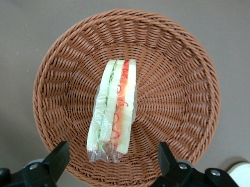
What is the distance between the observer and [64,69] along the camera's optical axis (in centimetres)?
25.4

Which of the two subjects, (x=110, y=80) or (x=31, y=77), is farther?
(x=31, y=77)

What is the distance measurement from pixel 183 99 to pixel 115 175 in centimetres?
18.3

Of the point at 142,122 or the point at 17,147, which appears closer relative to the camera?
the point at 142,122

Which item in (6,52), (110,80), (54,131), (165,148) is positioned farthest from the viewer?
(6,52)

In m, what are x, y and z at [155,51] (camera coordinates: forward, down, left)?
(0.266, -0.077, -0.051)

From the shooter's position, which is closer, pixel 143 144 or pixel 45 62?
pixel 45 62

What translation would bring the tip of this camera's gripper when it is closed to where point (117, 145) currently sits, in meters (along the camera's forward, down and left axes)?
(0.008, 0.004, -0.003)

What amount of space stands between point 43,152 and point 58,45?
217 mm

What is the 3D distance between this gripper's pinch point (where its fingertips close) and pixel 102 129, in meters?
0.02

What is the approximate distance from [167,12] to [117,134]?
230mm

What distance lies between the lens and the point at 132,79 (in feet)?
0.72

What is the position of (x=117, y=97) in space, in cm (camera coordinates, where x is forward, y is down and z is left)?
(20.4, 0.2, 1.2)

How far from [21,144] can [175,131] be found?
302mm

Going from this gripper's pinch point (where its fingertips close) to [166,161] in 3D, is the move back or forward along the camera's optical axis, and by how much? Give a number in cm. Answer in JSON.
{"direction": "back", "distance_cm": 4.8}

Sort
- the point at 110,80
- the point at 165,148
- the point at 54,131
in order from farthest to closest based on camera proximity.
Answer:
the point at 54,131 > the point at 110,80 > the point at 165,148

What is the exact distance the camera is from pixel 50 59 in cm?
22.4

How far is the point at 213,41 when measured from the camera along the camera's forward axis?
27.5 centimetres

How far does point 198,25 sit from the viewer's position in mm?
271

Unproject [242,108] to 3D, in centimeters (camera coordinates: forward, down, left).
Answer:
(29.2, 2.4, -22.6)

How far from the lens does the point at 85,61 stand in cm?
26.9

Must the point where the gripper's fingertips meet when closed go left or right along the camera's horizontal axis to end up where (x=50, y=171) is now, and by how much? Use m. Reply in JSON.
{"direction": "left", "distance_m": 0.044}

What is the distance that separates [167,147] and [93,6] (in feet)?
0.86

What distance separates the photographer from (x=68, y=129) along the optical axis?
278mm

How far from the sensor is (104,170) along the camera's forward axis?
27.3cm

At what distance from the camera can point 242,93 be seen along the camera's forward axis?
288 mm

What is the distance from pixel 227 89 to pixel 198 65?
0.10 metres
